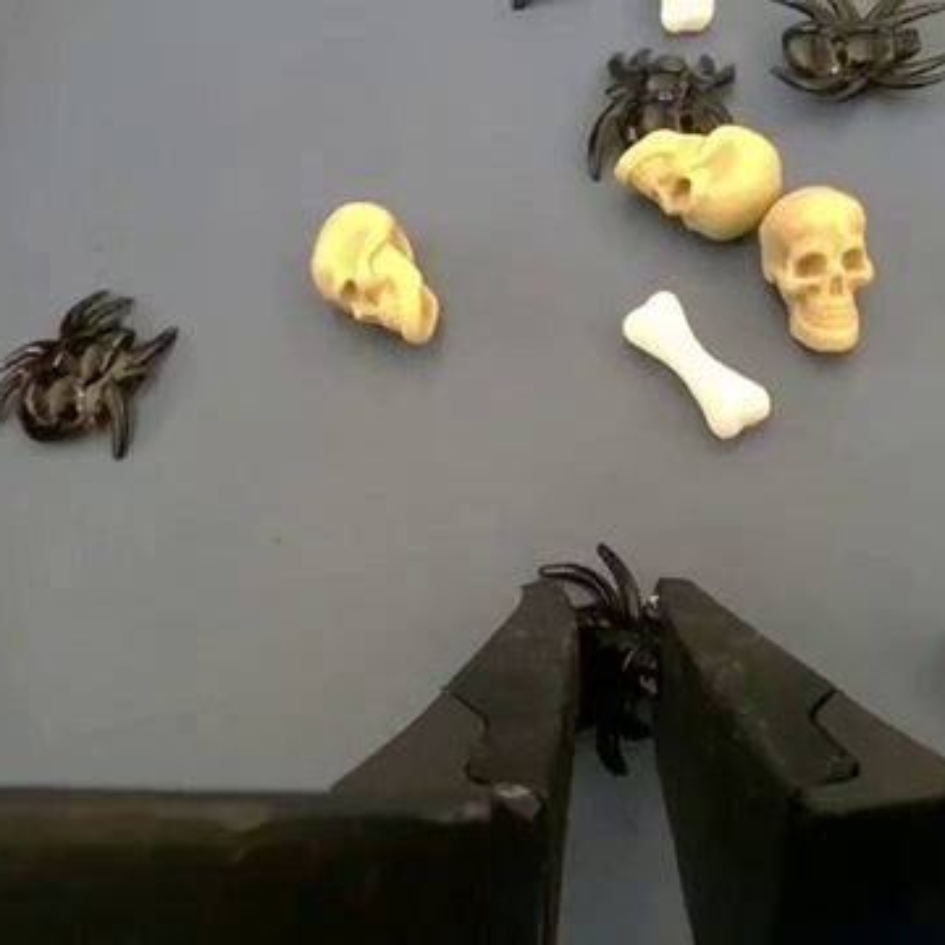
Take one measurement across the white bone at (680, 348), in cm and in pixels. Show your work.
Actual span ≈ 2.5 cm
Edge pixels: (641, 305), (752, 427)
Span in the image = √((752 - 641)² + (427 - 305)²) = 165 px
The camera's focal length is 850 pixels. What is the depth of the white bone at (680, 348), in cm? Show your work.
Distance from the camera = focal length · actual span / span in the image = 850 · 2.5 / 165 = 12.9 cm
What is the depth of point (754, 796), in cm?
6.5
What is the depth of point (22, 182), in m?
0.15
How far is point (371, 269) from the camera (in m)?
0.13
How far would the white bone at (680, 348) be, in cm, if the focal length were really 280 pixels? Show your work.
Distance from the camera = focal length · actual span / span in the image = 280 · 2.5 / 165 = 4.2 cm
